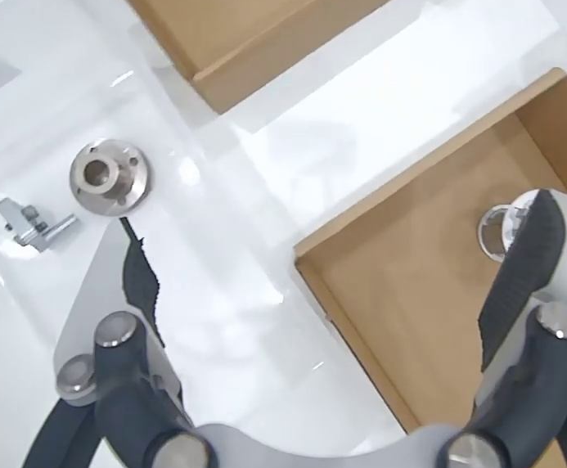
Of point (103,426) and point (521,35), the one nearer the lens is point (103,426).
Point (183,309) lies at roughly 308 mm from the camera.
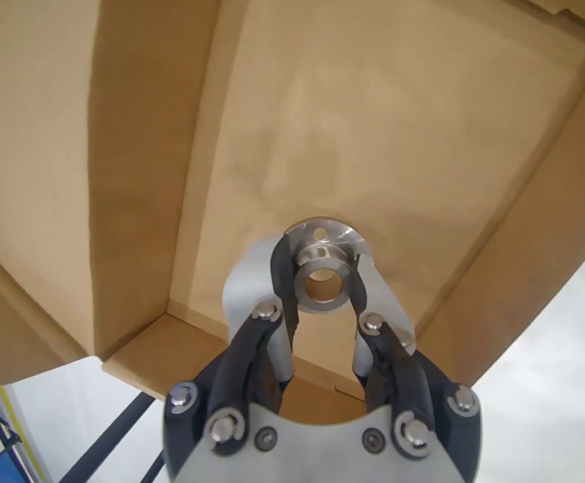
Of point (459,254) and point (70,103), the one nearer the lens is point (70,103).
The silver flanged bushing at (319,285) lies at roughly 138 mm from the camera.
